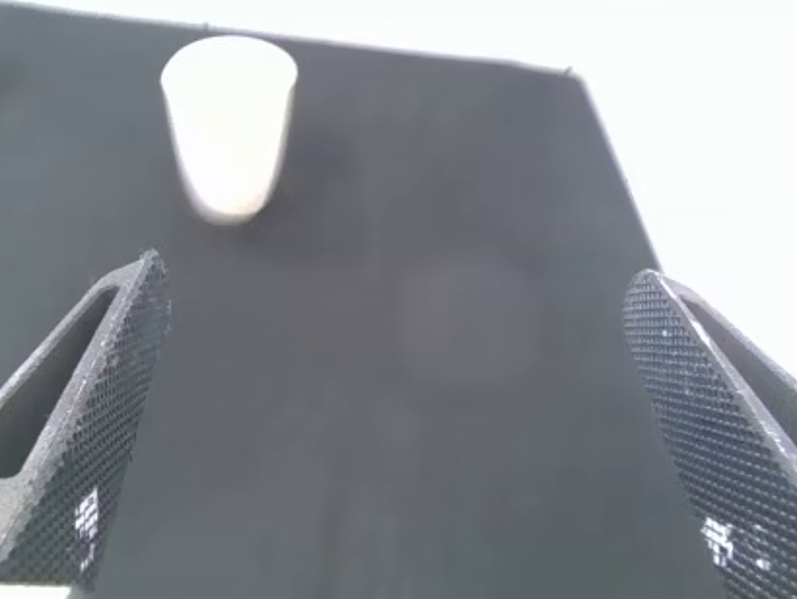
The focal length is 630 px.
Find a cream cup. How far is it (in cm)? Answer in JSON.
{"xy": [228, 123], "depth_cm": 38.9}
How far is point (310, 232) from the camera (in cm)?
46.5
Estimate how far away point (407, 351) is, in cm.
40.0
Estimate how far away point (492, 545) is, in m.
0.323
